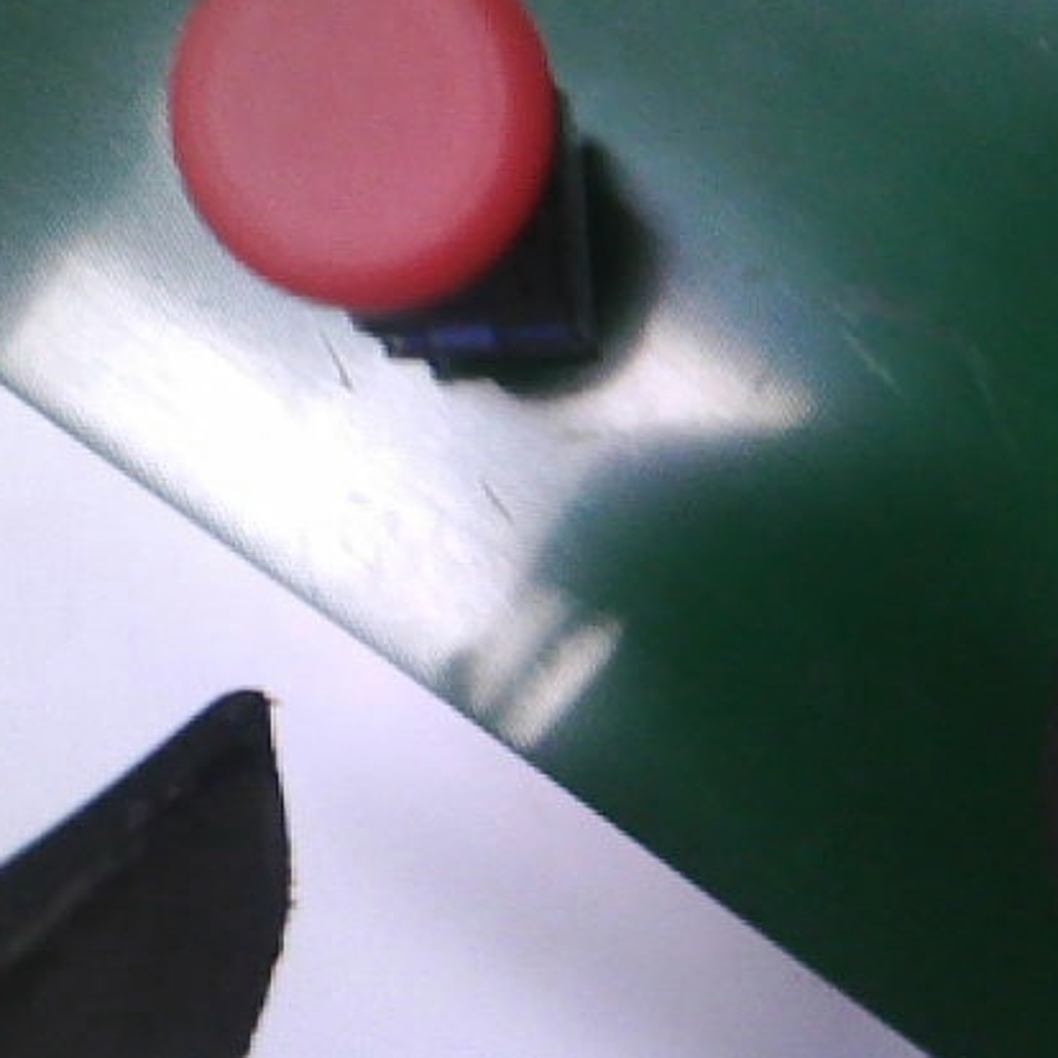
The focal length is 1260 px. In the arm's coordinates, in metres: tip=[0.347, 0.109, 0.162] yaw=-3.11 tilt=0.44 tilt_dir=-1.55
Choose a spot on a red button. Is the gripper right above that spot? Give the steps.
Red button: pixel (361, 75)
Going straight down, the gripper lands at: (677, 678)
Offset right in the image ≈ -0.026 m
Offset up in the image ≈ 0.062 m
Image right, in the arm's axes = (cos(yaw), sin(yaw)) = (cos(-3.11), sin(-3.11)) = (-1.000, -0.032)
Image up, in the arm's axes = (-sin(yaw), cos(yaw)) = (0.032, -1.000)
Move = offset right * image right + offset up * image up = -0.026 * (-1.000, -0.032) + 0.062 * (0.032, -1.000) = (0.028, -0.061) m
Target = tip + move = (0.347, 0.109) + (0.028, -0.061) = (0.375, 0.048) m
Length of the move = sqrt(0.028^2 + (-0.061)^2) = 0.067 m
Lined up (within 0.02 m)? 0.067 >= 0.02, so no
